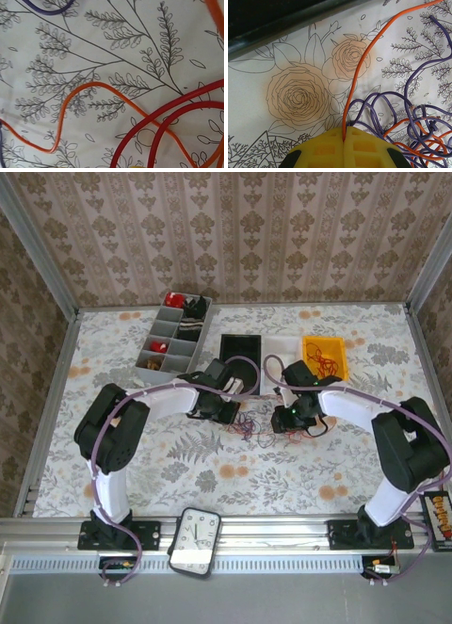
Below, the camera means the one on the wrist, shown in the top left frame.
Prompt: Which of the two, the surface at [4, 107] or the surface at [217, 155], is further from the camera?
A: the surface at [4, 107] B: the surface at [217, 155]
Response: A

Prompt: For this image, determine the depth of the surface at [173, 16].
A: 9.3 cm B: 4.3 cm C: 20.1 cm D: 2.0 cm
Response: A

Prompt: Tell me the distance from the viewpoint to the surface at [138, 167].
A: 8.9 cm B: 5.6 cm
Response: A

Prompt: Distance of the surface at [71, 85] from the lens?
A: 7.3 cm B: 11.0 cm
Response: B

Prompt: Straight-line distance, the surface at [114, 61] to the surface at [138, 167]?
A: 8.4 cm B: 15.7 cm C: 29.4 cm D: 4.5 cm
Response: D

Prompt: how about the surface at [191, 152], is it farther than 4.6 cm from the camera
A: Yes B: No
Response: A

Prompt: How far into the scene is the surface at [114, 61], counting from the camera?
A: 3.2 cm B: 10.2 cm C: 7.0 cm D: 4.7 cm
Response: B

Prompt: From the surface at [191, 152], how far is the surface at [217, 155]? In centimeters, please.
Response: 1.0 cm

